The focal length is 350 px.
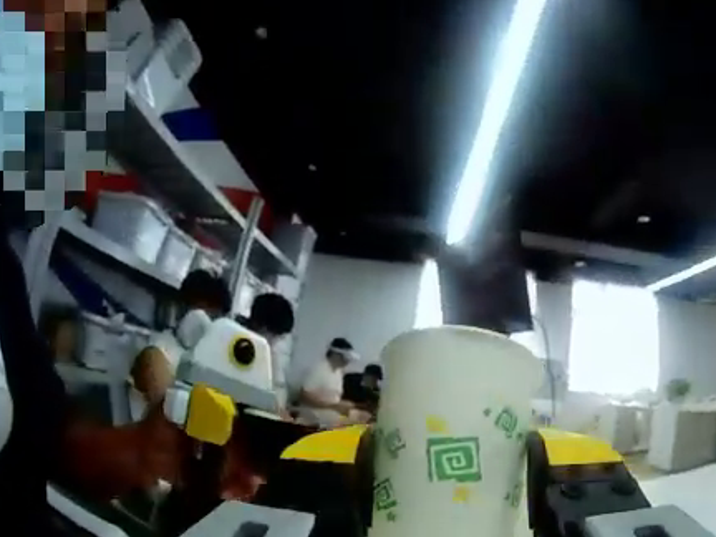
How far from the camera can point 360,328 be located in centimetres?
489.6

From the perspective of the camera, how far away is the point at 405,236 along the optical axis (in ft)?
14.362

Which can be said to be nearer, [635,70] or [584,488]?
[584,488]

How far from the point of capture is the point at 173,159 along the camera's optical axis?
155.7 centimetres

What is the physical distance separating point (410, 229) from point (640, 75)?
9.894 ft

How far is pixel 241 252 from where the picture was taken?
2331 millimetres

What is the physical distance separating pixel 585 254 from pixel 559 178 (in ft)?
5.940

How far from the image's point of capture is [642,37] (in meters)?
1.092

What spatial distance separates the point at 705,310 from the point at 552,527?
6.879m

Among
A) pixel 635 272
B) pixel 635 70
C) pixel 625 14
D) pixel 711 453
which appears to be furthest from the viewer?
pixel 635 272

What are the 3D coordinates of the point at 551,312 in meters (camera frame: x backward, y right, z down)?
(-4.619, 2.830, 0.664)

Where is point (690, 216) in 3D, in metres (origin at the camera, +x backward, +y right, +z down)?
(-2.336, 3.285, -0.568)

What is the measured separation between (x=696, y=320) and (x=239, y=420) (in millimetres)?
6664

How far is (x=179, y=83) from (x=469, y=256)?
1.539 m

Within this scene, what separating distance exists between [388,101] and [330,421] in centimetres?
246.3

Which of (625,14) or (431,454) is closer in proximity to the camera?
(431,454)

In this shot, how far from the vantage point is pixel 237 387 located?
10.40 inches

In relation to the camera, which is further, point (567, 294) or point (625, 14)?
point (567, 294)

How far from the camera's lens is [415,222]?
3.966 m

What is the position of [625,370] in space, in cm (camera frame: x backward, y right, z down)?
(-395.4, 388.4, 157.3)

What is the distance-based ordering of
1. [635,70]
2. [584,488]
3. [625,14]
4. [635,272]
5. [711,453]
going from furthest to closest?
[635,272] > [711,453] > [635,70] > [625,14] > [584,488]

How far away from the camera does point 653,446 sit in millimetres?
2436

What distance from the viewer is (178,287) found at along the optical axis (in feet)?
5.538
